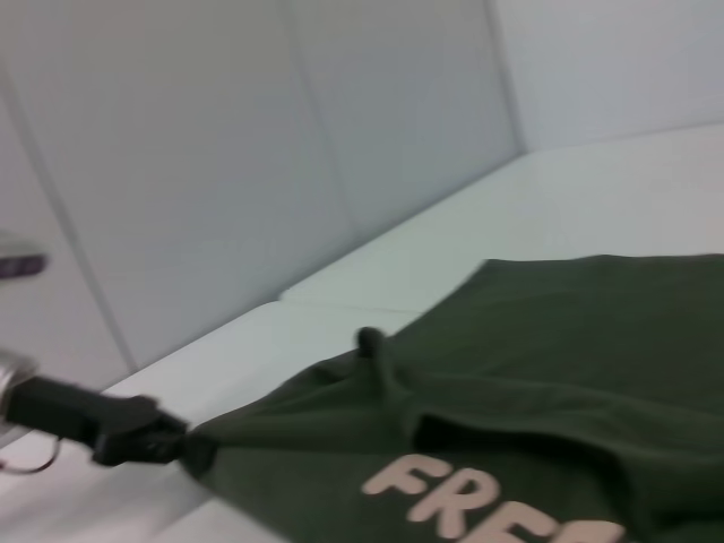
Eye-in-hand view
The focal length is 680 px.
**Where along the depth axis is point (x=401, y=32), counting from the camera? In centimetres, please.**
Around 110.5 cm.

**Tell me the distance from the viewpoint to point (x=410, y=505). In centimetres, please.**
Around 41.6 cm.

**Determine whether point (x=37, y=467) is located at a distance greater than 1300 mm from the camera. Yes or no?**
No.

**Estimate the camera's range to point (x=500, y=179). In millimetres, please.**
Around 1181 mm.

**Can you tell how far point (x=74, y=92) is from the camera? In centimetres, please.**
Around 81.9 cm.

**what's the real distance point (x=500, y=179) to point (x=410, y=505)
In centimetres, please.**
Around 84.7 cm.

